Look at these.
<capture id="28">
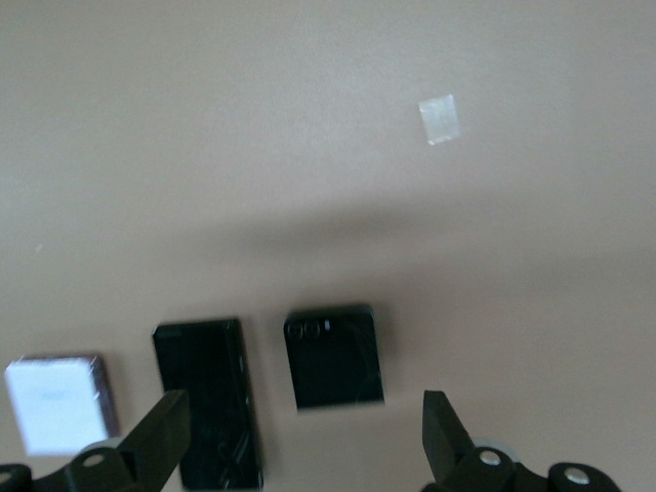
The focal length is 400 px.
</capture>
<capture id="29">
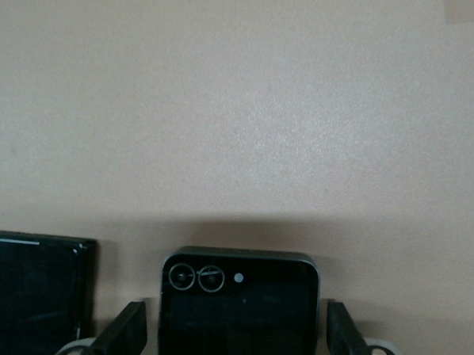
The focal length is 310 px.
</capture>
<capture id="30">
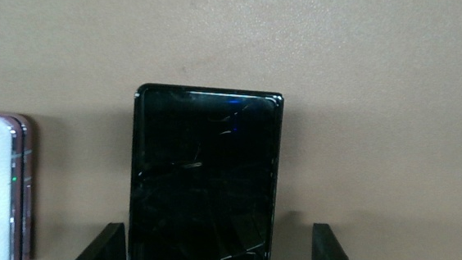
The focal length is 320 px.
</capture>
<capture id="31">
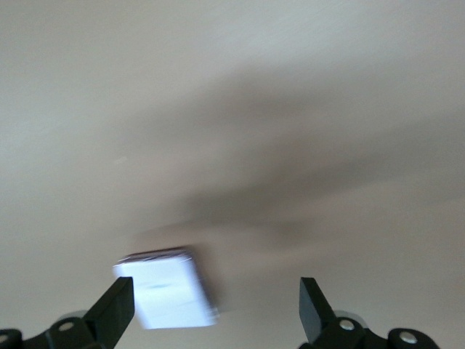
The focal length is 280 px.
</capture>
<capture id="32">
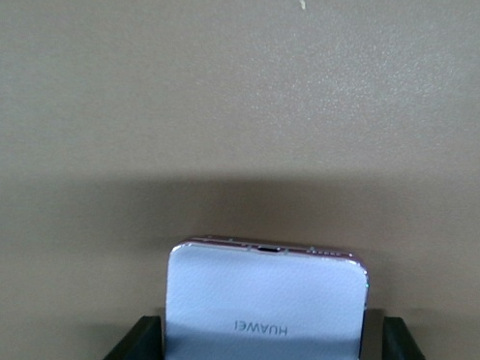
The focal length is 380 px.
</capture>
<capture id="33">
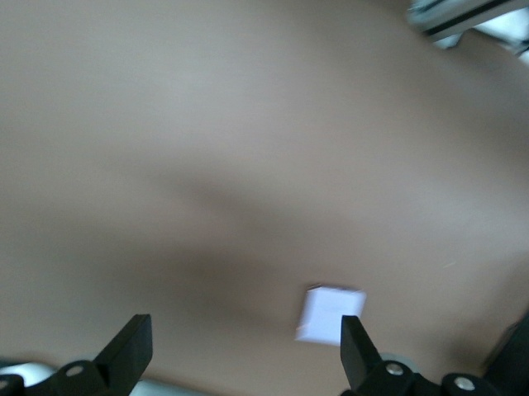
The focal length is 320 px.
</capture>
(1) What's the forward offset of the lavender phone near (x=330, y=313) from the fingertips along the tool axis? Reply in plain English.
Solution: Roughly 30.3 centimeters.
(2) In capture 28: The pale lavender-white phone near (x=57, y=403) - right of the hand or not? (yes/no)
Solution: no
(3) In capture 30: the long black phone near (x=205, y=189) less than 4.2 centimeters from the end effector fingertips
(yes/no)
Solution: yes
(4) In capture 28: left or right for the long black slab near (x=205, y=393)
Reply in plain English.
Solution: From what I can see, left.
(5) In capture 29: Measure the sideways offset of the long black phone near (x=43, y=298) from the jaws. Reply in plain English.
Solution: I'd say 8.9 centimeters to the left.
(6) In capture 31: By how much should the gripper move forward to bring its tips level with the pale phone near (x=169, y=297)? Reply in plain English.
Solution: 9.8 centimeters forward.
